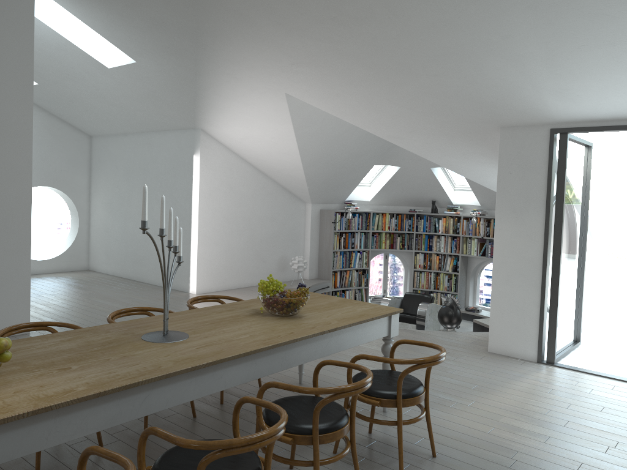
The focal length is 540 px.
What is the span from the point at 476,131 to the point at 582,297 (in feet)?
7.55

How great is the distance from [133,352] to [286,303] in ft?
3.60

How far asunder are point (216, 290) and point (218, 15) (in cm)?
478

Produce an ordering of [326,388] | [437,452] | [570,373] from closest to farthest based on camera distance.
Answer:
1. [326,388]
2. [437,452]
3. [570,373]

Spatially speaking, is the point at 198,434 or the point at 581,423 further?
the point at 581,423

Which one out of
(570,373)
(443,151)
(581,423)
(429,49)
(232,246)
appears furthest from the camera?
(232,246)

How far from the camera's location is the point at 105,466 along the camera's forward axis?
10.5ft

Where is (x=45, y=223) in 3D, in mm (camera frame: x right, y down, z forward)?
(-8298, 135, 16813)

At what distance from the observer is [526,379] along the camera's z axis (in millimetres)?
5051

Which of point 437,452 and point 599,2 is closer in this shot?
point 437,452

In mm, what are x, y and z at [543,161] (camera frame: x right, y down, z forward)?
(2355, -589, 5559)

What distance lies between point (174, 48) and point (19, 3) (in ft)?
5.32

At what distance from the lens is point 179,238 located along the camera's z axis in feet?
11.1

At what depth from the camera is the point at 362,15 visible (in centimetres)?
479

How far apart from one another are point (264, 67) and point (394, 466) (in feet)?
14.4

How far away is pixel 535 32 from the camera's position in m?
4.35

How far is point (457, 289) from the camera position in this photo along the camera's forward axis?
1075 cm

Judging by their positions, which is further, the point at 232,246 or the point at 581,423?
the point at 232,246

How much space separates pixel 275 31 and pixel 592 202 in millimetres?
19366

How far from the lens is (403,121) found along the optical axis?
6361 millimetres

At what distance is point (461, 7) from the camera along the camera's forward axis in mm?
4330

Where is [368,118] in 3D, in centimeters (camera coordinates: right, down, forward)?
(67, -121, 654)

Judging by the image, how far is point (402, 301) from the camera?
936 centimetres
